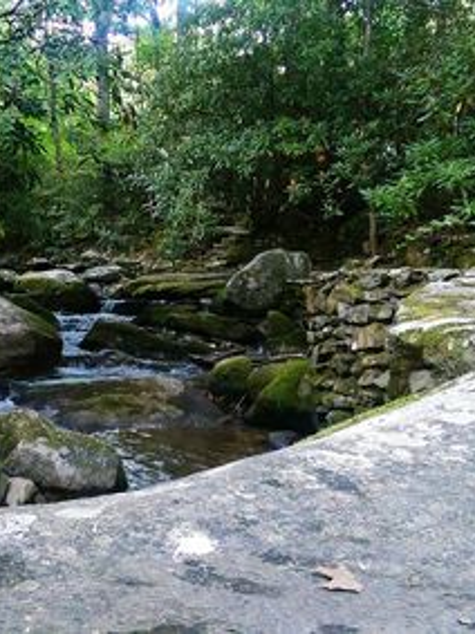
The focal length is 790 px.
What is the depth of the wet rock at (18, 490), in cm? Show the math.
Edge pixels: (5, 491), (36, 491)
Actual span: about 15.0 cm
Span in pixels = 36 - 5 = 31 px
Distance from the camera = focal length * actual span / span in pixels = 790 * 15.0 / 31 = 382.3 cm
